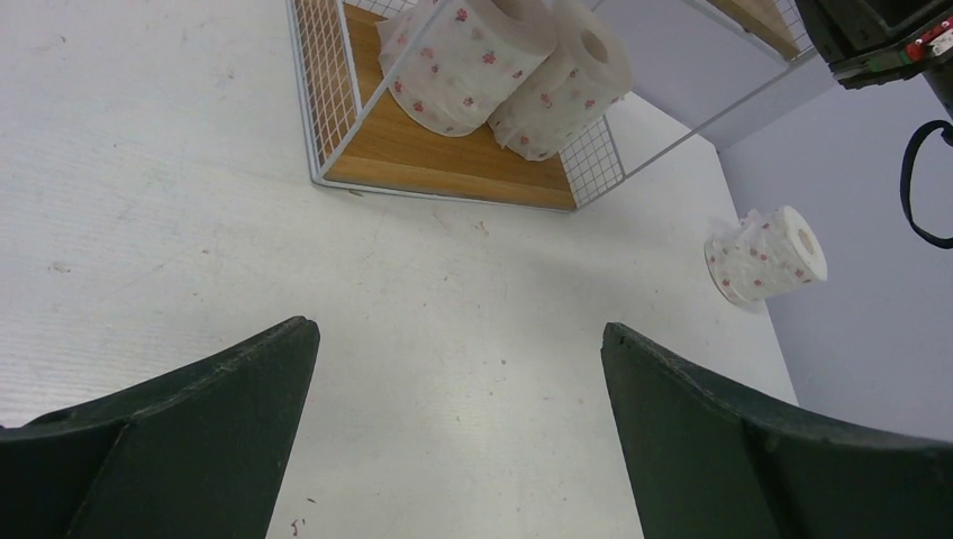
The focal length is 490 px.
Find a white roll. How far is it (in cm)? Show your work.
Pixel: (765, 261)
Edges: (709, 270), (816, 237)
Size in the image = sqrt((816 - 709)**2 + (270 - 237)**2) = 112 px
True size ~ 15.1 cm
Distance from the camera = focal length * true size / size in the image = 490 * 15.1 / 112 = 66.1 cm
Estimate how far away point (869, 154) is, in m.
0.753
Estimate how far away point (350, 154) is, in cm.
38.4
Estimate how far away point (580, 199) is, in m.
0.571
